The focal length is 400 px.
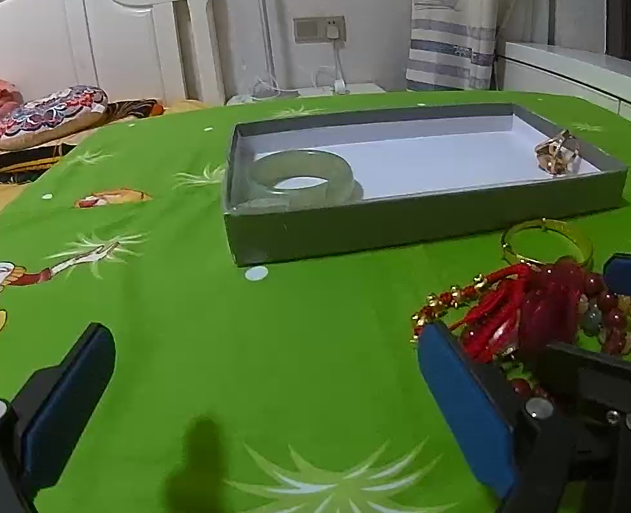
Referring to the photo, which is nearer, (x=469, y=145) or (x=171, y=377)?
(x=171, y=377)

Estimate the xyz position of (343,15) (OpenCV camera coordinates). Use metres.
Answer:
(0.112, -0.784, 1.134)

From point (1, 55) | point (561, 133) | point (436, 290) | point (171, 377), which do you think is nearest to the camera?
point (171, 377)

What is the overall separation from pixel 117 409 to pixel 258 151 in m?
0.258

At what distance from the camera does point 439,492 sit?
109mm

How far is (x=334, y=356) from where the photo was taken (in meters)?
0.162

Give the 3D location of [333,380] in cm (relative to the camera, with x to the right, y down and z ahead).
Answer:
(0.8, 4.9, 15.1)

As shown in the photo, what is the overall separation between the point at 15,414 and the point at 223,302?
0.130 meters

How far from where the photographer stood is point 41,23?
0.959m

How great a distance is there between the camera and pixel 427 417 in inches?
5.26

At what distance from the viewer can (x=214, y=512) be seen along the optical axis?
0.106 meters

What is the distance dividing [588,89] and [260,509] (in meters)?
0.734

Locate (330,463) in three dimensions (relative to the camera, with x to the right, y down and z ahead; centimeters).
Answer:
(0.7, 7.0, 12.2)

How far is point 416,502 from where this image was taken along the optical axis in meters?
0.107

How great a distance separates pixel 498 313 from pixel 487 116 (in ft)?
0.908

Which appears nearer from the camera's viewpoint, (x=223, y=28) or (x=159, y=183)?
(x=159, y=183)

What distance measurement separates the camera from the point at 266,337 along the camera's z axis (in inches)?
6.78

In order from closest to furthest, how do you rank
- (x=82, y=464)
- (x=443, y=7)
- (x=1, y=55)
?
1. (x=82, y=464)
2. (x=443, y=7)
3. (x=1, y=55)

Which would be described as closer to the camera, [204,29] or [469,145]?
[469,145]

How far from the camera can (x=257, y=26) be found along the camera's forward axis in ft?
3.702

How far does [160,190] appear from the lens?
0.299 metres

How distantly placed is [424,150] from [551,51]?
569 mm

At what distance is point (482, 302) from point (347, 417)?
0.081 metres
